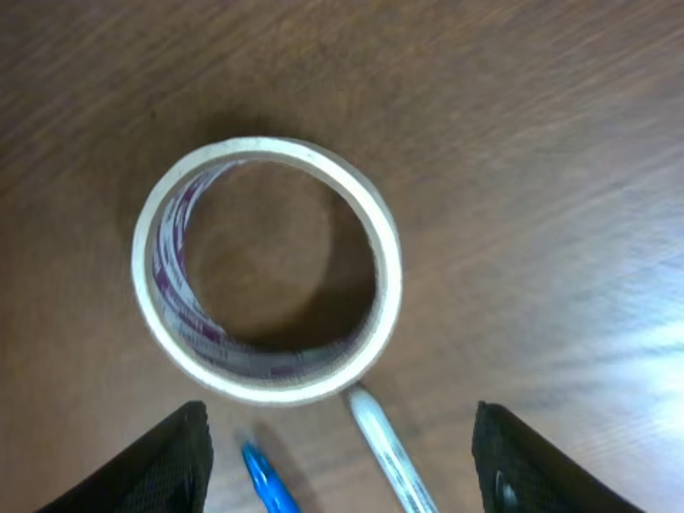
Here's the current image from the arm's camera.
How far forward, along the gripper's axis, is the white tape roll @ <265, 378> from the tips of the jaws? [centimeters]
6.3 cm
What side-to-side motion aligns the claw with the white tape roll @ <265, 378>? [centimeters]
left 2.9 cm
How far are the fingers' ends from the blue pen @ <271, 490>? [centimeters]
12.0 cm
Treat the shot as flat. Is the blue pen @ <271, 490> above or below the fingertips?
below
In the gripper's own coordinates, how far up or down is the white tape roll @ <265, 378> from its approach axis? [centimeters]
down 4.0 cm
